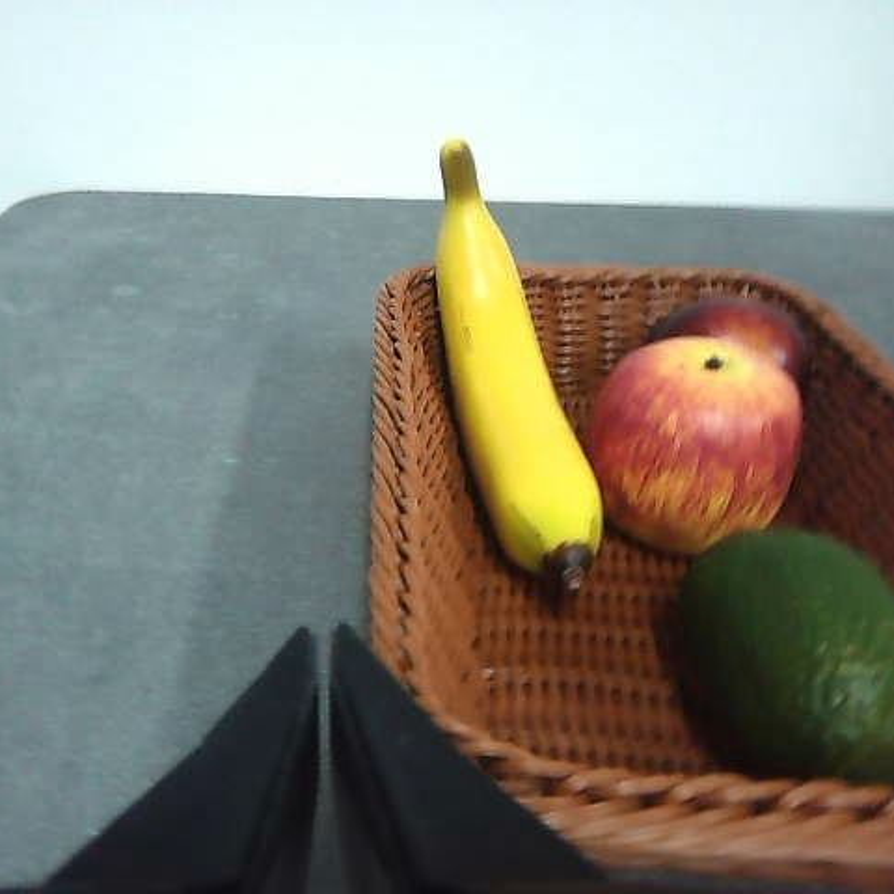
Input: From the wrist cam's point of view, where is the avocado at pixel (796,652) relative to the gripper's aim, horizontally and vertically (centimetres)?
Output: 11.6 right and 5.0 down
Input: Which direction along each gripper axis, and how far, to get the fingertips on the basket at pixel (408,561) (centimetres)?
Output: 2.1 right, 3.7 down and 9.6 forward
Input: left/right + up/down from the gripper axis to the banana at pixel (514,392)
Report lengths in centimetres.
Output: 7.1 right and 2.1 down
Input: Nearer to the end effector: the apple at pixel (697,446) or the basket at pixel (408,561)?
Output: basket
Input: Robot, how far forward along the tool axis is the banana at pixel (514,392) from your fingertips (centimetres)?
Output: 20.2
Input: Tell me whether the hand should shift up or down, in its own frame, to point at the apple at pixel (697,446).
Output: down
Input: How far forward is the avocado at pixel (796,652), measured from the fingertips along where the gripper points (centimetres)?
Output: 7.5
